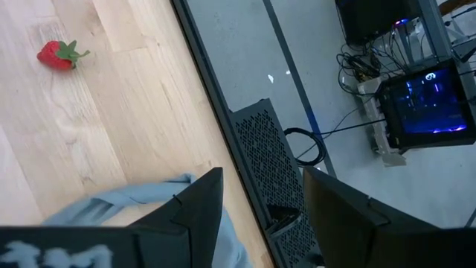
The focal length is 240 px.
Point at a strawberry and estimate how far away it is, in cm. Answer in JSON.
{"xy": [58, 56], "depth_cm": 28.1}
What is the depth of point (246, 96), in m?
1.513
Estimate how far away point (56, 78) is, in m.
0.300
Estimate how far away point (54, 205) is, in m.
0.281
